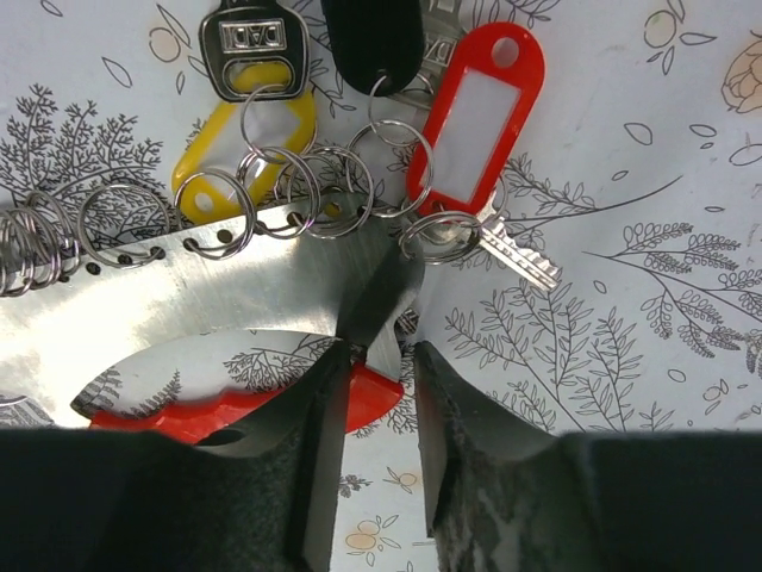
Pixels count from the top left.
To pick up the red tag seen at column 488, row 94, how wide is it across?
0.022 meters
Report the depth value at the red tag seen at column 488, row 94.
0.112 meters
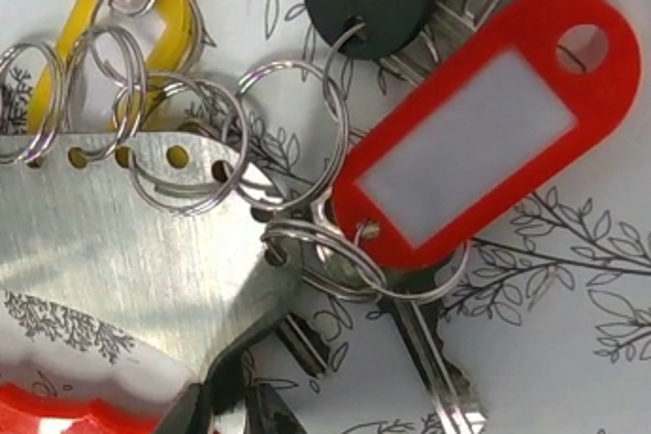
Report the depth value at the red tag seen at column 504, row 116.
0.104 meters
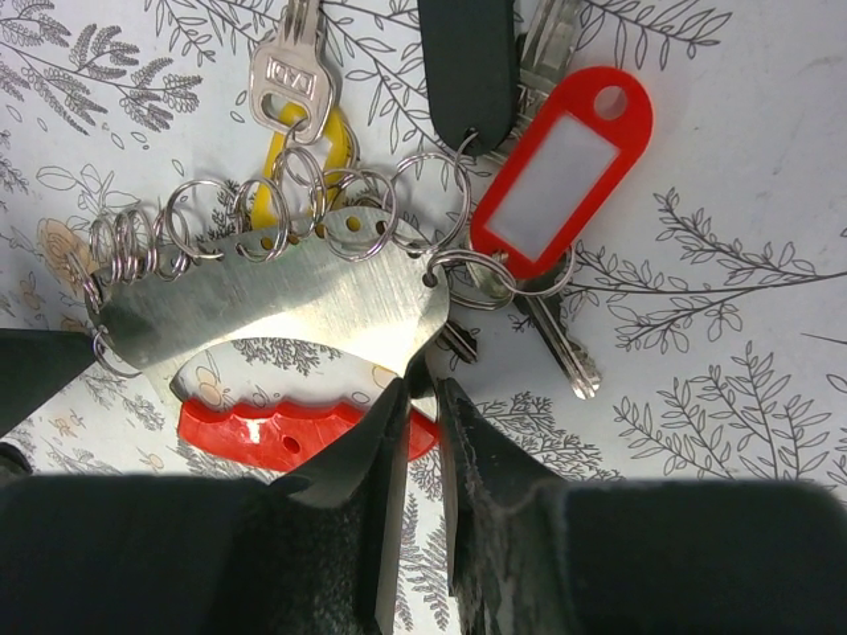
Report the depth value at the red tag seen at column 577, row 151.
0.109 meters
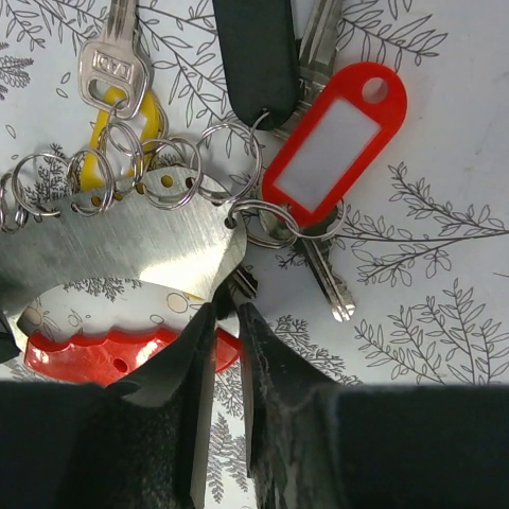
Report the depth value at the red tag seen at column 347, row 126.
0.112 meters
